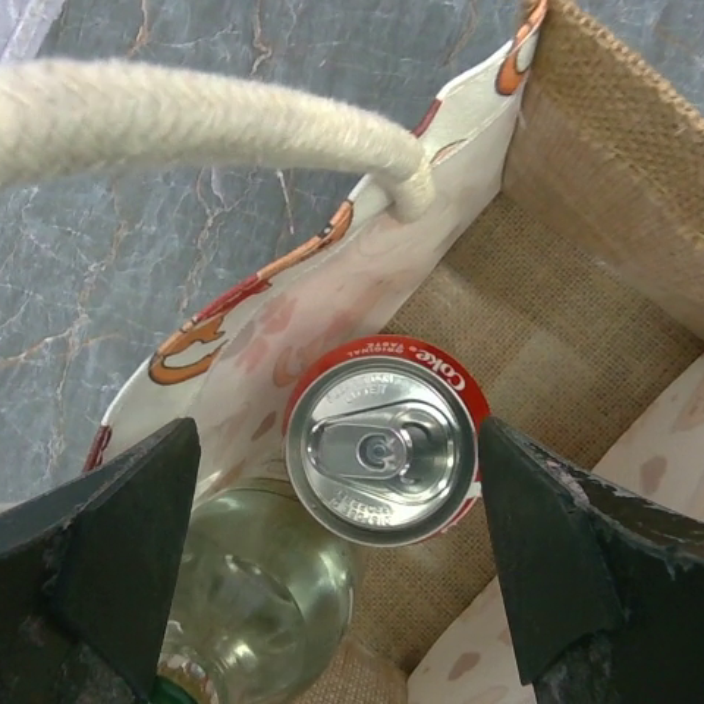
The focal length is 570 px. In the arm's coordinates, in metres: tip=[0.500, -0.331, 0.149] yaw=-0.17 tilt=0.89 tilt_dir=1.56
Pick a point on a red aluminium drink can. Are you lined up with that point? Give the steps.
Red aluminium drink can: at (382, 452)
Where the gripper would land if it went straight down: (345, 418)
Offset right in the image ≈ 0.011 m
Offset up in the image ≈ -0.009 m
Image right, in the arm's axes = (cos(yaw), sin(yaw)) = (cos(-0.17), sin(-0.17)) = (0.986, -0.169)
Image up, in the arm's axes = (-sin(yaw), cos(yaw)) = (0.169, 0.986)
Move = offset right × image right + offset up × image up = 0.011 × (0.986, -0.169) + (-0.009) × (0.169, 0.986) = (0.009, -0.011) m
Target = tip + move = (0.500, -0.331) + (0.009, -0.011) = (0.509, -0.342) m
Length of the move = √(0.009² + (-0.011)²) = 0.014 m
Lined up (within 0.02 m)? 0.014 < 0.02, so yes
